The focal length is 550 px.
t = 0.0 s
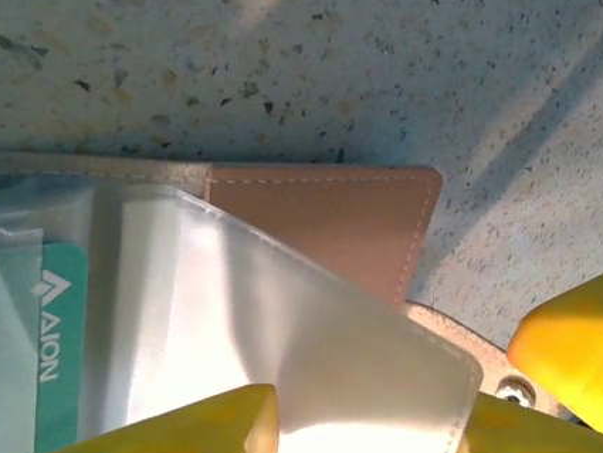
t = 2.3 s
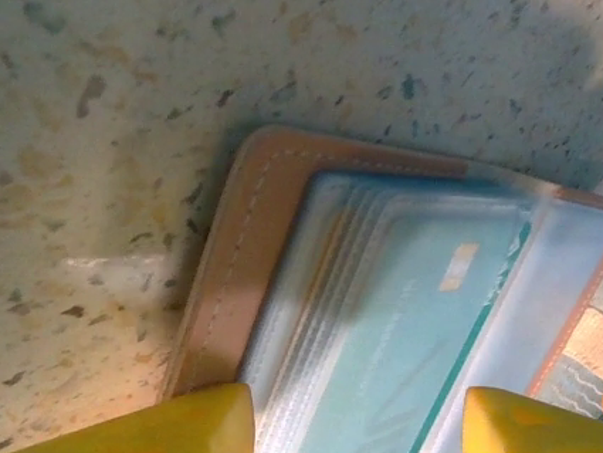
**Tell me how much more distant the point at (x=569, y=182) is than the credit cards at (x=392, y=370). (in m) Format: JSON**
{"result_m": 0.050}

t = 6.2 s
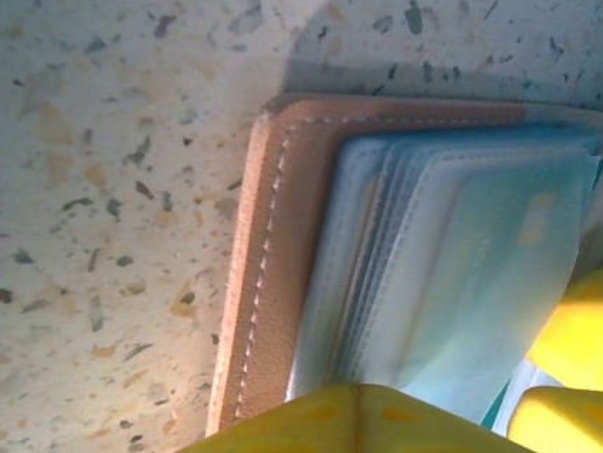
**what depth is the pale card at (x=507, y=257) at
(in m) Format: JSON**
{"result_m": 0.101}

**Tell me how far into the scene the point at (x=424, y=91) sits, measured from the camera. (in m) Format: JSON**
{"result_m": 0.086}

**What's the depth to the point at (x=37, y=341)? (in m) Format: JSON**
{"result_m": 0.068}

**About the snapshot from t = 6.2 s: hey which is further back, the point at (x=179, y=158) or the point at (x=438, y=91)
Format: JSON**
{"result": "point at (x=438, y=91)"}

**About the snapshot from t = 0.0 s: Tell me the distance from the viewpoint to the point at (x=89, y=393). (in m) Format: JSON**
{"result_m": 0.095}

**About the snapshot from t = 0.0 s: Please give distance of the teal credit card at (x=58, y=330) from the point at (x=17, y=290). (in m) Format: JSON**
{"result_m": 0.010}

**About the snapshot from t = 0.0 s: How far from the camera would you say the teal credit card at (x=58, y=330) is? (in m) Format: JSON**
{"result_m": 0.081}

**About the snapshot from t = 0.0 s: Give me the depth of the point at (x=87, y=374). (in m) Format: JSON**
{"result_m": 0.093}

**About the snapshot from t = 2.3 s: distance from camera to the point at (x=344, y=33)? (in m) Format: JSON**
{"result_m": 0.081}

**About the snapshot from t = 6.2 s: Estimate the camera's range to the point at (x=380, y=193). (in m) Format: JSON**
{"result_m": 0.077}

